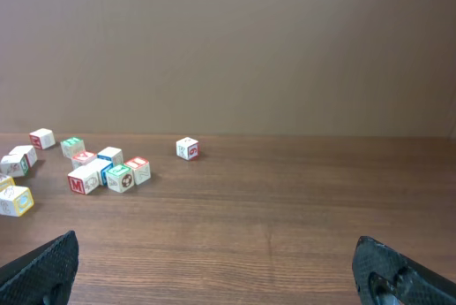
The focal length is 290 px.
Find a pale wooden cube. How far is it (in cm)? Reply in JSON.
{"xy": [13, 200], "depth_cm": 37.4}
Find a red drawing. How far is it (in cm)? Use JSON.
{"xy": [76, 184], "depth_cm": 42.8}
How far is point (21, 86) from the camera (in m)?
0.601
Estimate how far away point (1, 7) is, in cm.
53.6
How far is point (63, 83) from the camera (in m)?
0.598
